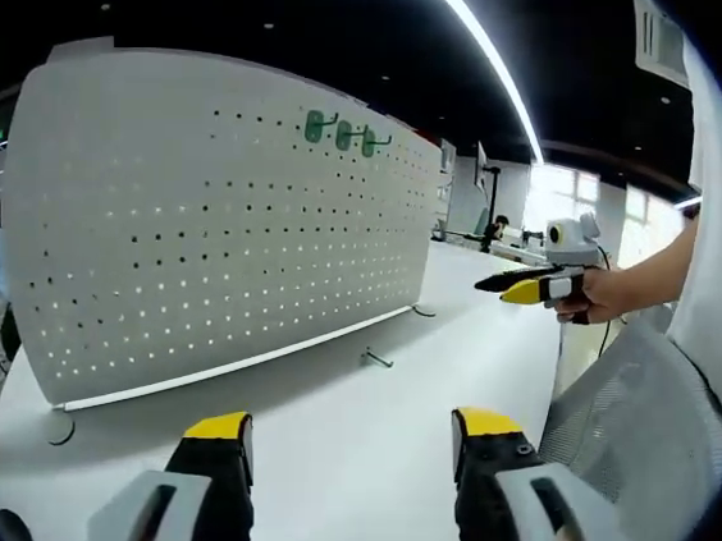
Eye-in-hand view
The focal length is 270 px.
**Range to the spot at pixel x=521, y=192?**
477.3 centimeters

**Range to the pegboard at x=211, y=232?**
25.3 centimeters

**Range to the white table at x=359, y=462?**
20.7 centimeters

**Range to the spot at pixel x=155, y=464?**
14.0 centimeters

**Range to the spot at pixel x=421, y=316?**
58.0 centimeters

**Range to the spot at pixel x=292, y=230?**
33.1 centimeters

